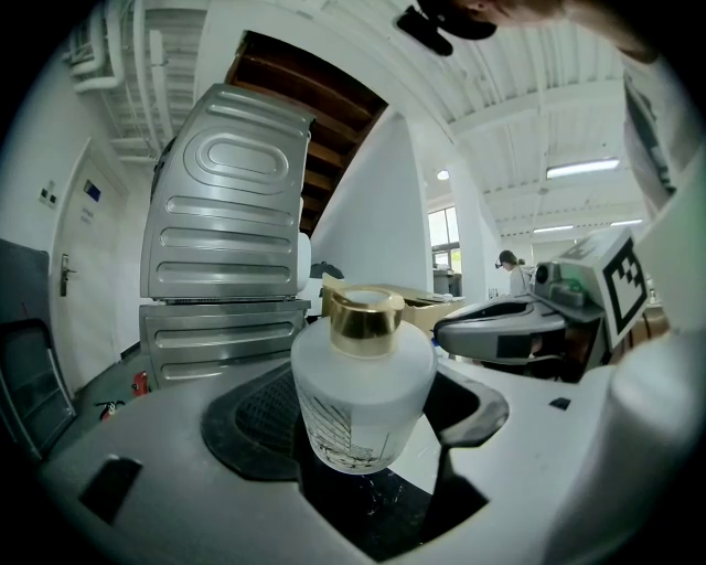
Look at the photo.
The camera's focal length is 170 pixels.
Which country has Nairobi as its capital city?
Kenya
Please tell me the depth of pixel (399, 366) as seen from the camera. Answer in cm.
6.8
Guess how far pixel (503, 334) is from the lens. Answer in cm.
9.0
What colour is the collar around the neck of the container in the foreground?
The collar is gold.
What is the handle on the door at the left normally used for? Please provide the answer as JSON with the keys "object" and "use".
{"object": "door handle", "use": "opening and closing the door"}
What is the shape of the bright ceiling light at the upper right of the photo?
The light is a long, narrow strip.
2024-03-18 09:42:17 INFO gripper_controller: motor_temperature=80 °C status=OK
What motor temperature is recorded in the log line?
80 °C
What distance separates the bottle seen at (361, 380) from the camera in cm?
6.1
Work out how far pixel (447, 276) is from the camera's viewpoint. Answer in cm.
144.2
